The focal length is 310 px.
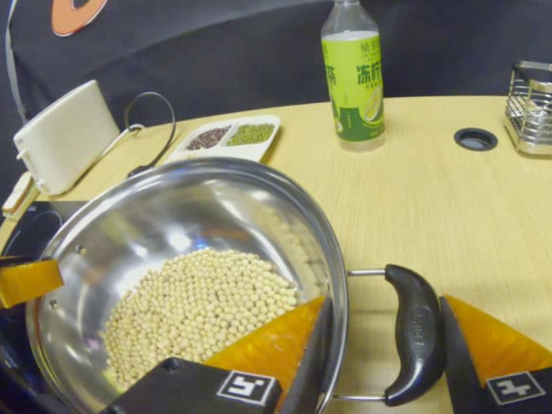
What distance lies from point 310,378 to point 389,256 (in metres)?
0.154

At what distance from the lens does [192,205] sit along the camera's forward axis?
0.260 m

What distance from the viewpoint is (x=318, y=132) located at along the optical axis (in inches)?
15.81

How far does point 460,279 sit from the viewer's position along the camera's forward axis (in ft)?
0.596

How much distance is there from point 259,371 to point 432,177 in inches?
10.38

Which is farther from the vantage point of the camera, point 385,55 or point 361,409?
point 385,55

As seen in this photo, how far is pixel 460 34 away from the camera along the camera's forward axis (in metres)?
0.407

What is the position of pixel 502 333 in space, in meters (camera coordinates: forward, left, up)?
(0.083, -0.080, -0.058)

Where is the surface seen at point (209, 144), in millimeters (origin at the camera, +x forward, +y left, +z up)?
(426, 100, 97)

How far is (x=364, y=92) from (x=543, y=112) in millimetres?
202

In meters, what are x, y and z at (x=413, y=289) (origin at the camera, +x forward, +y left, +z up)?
(0.120, -0.058, -0.043)

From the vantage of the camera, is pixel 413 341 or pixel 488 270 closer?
pixel 413 341

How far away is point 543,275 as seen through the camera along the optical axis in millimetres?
152

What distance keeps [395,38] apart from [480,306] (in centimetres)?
53.7

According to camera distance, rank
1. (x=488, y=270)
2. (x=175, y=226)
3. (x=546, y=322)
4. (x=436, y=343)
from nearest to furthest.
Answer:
(x=436, y=343) < (x=546, y=322) < (x=488, y=270) < (x=175, y=226)

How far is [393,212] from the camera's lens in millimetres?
253

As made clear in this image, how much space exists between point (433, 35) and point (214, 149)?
454mm

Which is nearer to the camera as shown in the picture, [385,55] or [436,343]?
[436,343]

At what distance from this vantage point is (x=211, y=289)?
0.753ft

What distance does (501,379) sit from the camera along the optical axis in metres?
0.055

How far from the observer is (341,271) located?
0.138 m

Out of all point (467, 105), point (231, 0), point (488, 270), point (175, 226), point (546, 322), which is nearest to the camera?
point (546, 322)

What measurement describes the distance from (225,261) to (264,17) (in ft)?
1.700
